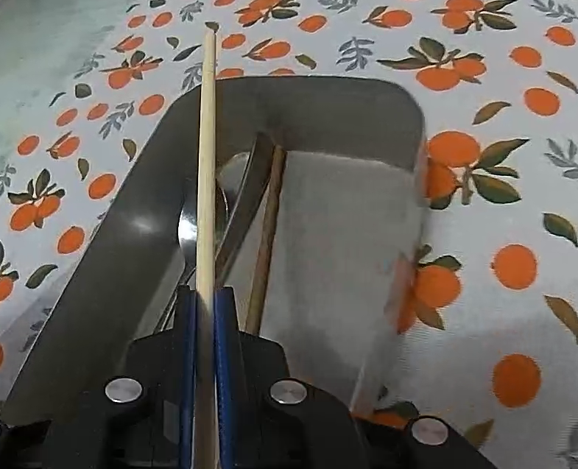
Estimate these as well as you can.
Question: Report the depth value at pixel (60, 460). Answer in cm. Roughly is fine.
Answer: Approximately 6 cm

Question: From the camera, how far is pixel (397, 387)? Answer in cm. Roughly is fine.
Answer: Approximately 17 cm

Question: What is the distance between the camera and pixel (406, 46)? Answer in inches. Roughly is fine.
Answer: Approximately 11 in

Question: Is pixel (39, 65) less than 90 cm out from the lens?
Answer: Yes

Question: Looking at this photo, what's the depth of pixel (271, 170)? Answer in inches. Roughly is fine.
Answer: Approximately 9 in

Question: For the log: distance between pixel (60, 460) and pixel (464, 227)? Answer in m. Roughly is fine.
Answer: Approximately 0.18 m

